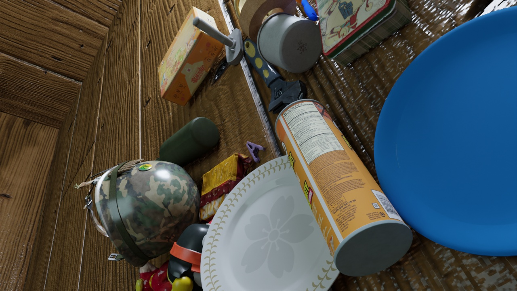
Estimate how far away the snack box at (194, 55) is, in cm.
91.4
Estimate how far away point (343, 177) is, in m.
0.381
